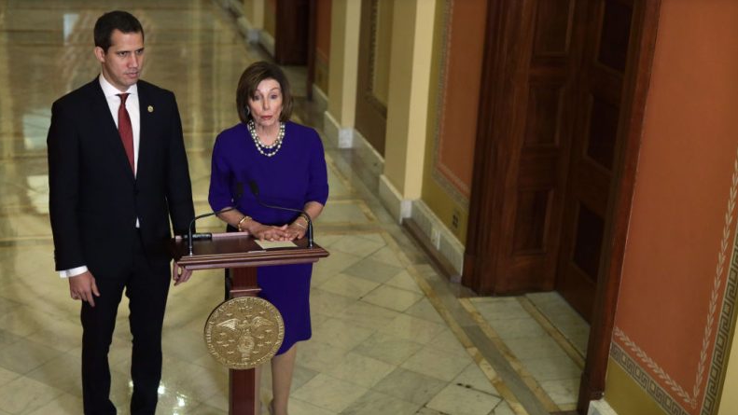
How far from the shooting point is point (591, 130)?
19.2 feet

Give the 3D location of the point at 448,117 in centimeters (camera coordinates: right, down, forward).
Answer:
(55, -63, 677)

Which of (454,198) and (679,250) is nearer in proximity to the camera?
(679,250)

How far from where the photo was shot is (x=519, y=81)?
577 cm

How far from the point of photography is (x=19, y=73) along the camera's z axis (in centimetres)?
1143

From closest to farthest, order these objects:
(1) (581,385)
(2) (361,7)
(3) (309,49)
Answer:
(1) (581,385)
(2) (361,7)
(3) (309,49)

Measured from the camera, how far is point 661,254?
4.18m

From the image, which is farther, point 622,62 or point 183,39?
point 183,39

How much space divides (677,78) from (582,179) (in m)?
1.93

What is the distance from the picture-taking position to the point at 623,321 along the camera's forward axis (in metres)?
4.51

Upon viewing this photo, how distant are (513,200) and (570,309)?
784 millimetres

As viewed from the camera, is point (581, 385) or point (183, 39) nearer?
point (581, 385)

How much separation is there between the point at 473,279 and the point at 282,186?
8.60ft

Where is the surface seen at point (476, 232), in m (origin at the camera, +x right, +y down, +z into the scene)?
(0.68, 0.16, 6.16)

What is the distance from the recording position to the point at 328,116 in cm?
987

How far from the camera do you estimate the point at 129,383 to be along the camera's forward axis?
492 cm

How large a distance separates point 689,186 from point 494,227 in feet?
7.14

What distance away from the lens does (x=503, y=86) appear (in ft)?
18.9

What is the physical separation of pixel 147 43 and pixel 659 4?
411 inches

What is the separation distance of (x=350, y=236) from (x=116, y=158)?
351 cm

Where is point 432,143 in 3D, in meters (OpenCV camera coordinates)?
(0.46, -0.47, 7.07)

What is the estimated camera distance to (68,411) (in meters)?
4.68

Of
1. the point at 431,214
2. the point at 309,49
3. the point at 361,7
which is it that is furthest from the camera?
the point at 309,49
